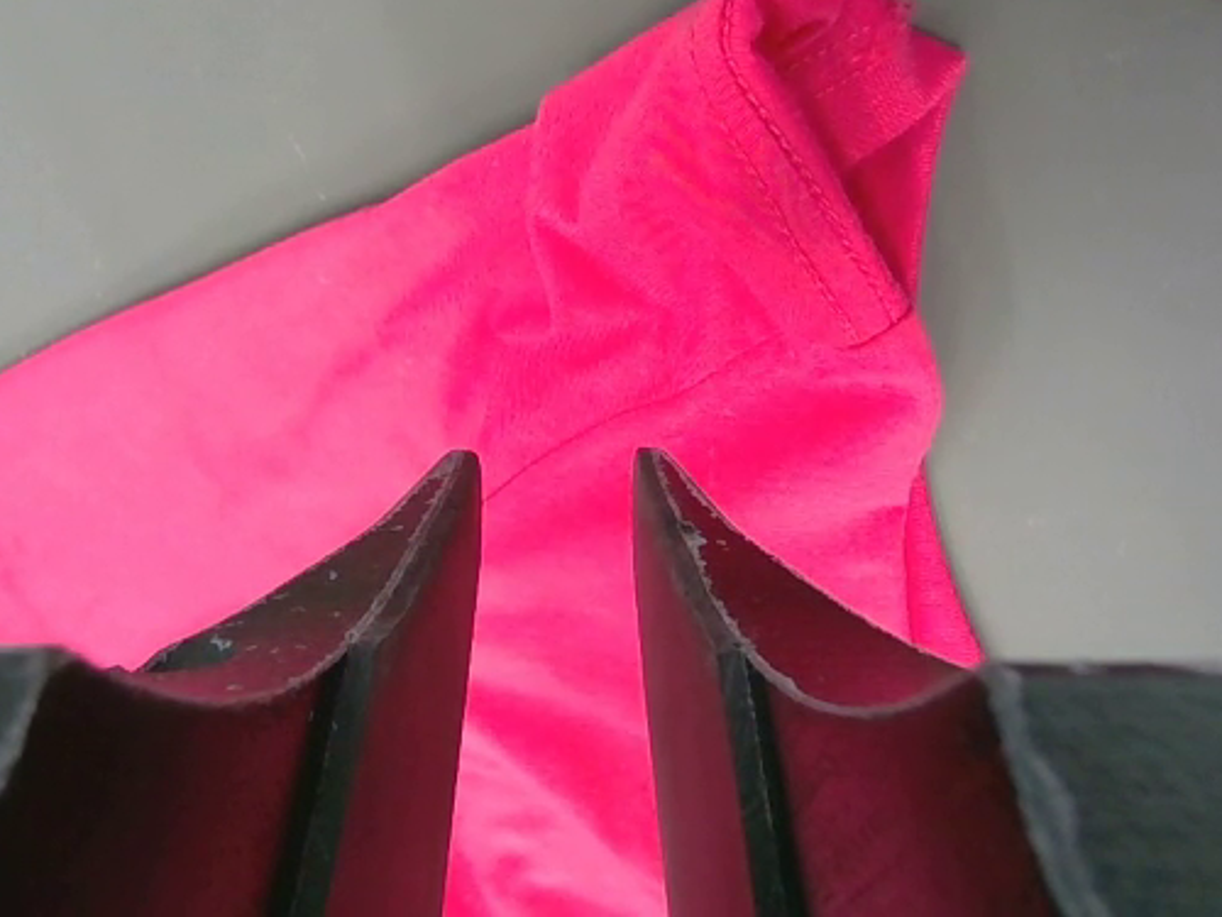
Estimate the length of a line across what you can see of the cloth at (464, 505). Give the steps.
Physical span ≈ 18.5 cm
Endpoints: (314, 227), (659, 866)
Apparent span = √((659 − 314)² + (866 − 227)²) = 726 px
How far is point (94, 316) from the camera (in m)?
0.288
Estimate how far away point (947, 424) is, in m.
0.193
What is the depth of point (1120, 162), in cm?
16.6
